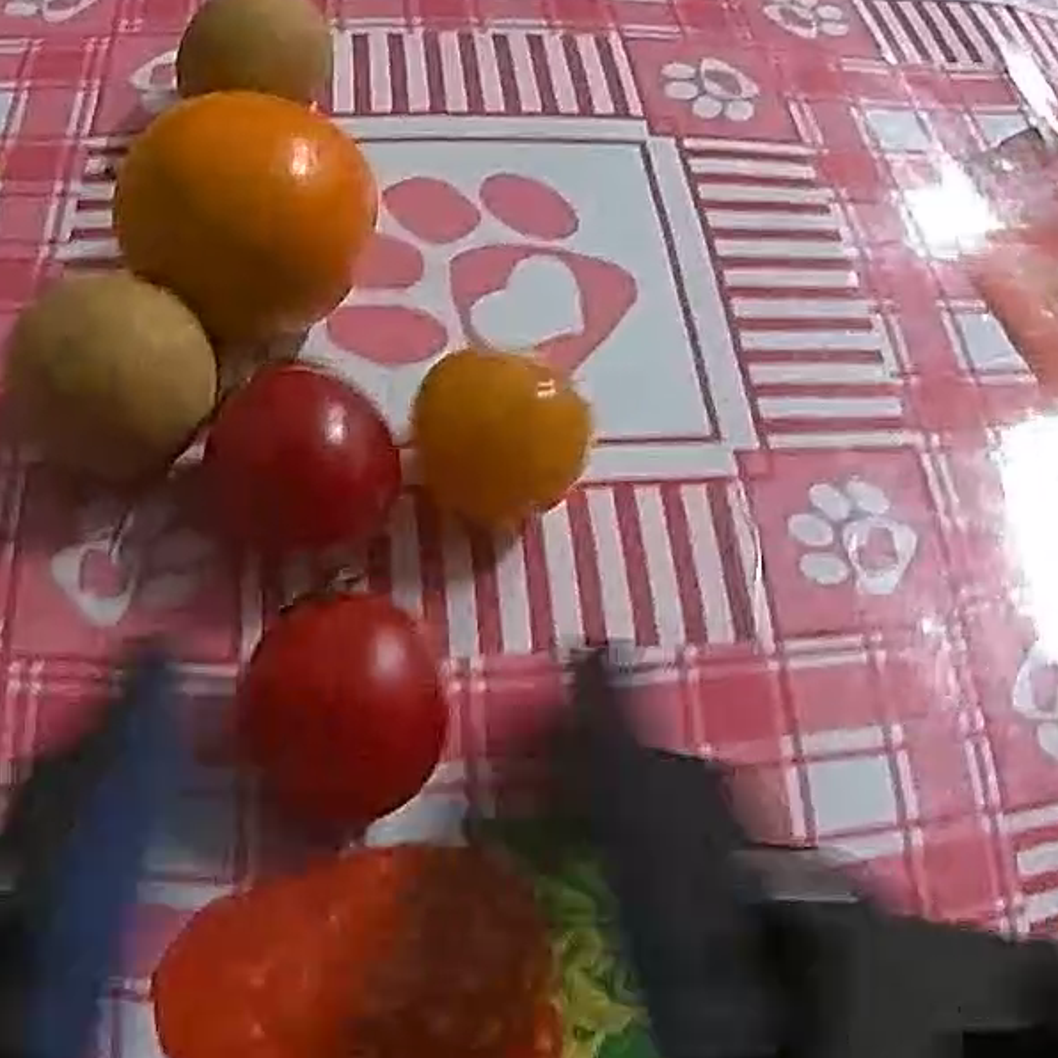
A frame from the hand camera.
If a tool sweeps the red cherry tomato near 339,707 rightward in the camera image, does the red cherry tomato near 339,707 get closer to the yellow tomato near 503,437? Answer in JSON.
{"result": "yes"}
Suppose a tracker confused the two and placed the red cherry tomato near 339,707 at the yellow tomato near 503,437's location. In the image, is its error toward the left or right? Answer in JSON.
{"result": "right"}
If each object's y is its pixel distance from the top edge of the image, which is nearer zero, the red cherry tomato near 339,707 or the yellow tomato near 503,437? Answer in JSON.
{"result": "the yellow tomato"}
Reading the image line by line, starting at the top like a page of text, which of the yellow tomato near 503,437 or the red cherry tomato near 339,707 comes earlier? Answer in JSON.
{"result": "the yellow tomato"}
